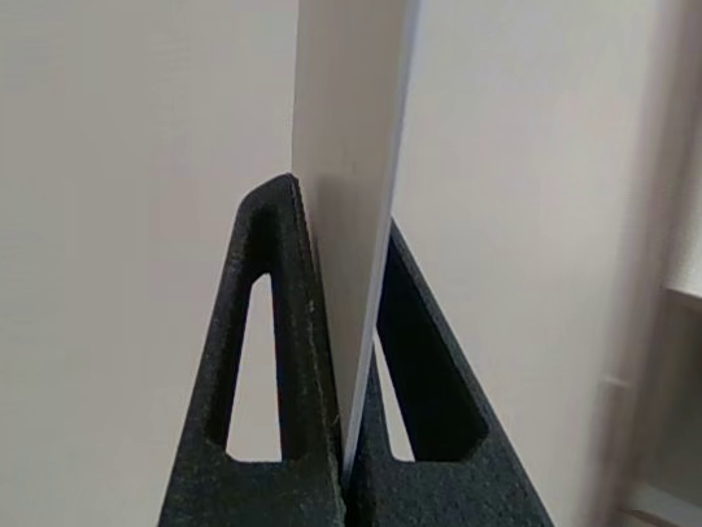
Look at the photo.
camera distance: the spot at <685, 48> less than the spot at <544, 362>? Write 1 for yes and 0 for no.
0
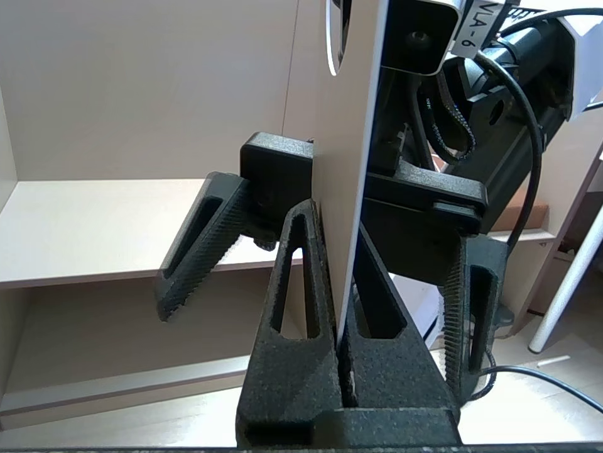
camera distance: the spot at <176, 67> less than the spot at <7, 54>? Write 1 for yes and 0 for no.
0
